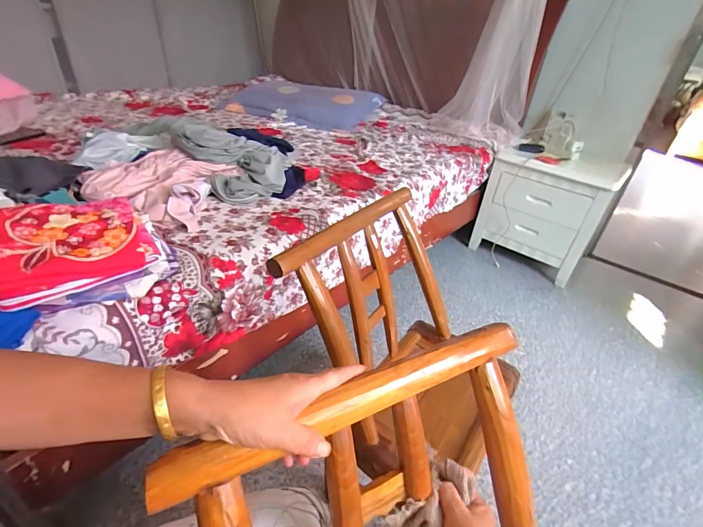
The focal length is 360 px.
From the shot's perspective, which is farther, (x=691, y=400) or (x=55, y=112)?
(x=55, y=112)

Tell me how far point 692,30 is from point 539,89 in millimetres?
495

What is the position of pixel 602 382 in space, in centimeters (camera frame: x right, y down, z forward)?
(78.9, 37.4, 113.6)

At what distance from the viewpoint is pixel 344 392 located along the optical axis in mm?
331

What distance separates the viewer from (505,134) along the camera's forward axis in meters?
1.59

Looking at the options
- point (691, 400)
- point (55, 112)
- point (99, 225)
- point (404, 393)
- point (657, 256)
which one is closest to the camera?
point (404, 393)

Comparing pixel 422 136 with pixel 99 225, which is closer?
pixel 99 225

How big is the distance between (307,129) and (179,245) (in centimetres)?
100.8

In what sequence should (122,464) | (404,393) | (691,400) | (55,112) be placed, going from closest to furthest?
(404,393), (122,464), (691,400), (55,112)

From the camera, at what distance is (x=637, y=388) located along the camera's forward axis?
112.8 cm

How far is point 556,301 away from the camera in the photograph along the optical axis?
144.0cm

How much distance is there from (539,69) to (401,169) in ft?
2.58

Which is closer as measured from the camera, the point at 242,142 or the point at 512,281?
the point at 242,142

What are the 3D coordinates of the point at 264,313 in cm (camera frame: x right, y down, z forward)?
(-20.6, 11.9, 85.2)

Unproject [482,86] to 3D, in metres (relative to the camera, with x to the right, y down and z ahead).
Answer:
(0.528, -0.715, 1.454)

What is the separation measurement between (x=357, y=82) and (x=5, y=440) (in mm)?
1881

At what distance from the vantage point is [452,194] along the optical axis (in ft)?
4.58

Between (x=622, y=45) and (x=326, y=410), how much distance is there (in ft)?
5.75

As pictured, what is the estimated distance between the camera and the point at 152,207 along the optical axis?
2.525 feet

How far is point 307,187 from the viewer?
105.2cm

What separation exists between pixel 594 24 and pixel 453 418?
156.9 cm

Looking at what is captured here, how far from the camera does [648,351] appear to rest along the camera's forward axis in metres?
1.28

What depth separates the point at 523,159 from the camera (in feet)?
4.74
